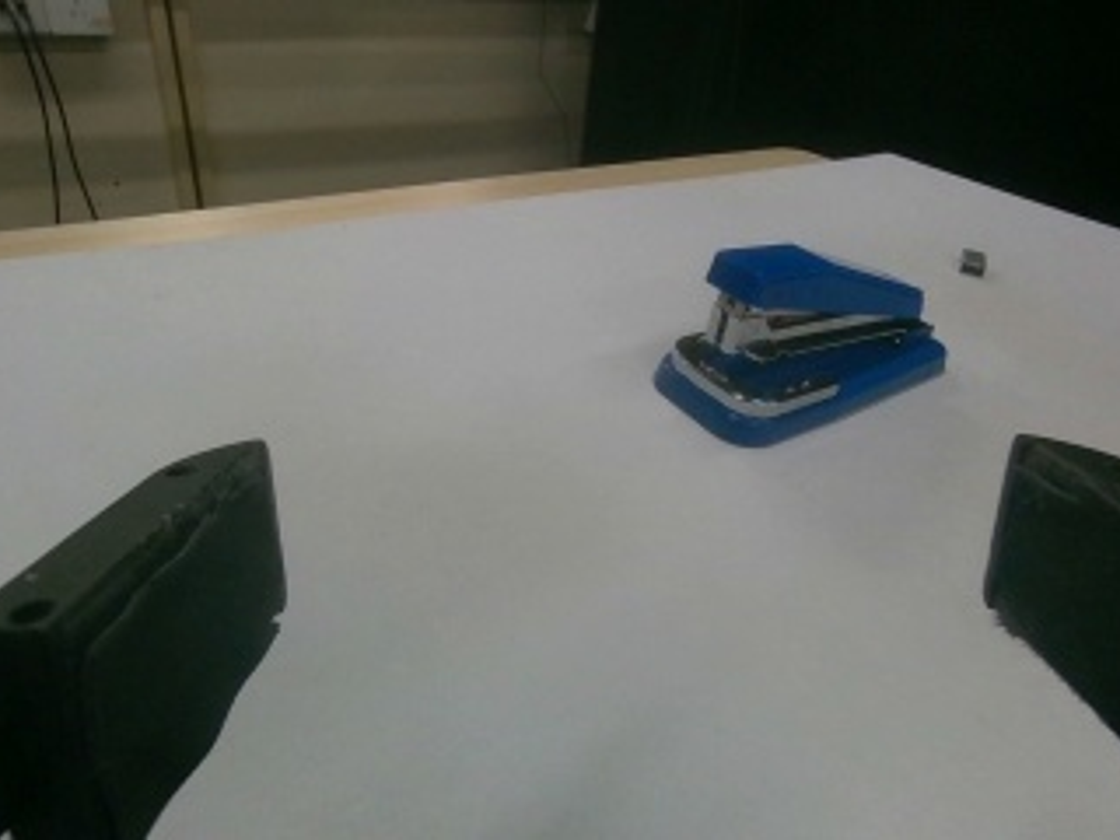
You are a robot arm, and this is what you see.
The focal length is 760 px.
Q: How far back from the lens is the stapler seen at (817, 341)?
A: roughly 29.1 cm
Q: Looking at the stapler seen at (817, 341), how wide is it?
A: roughly 6.9 cm
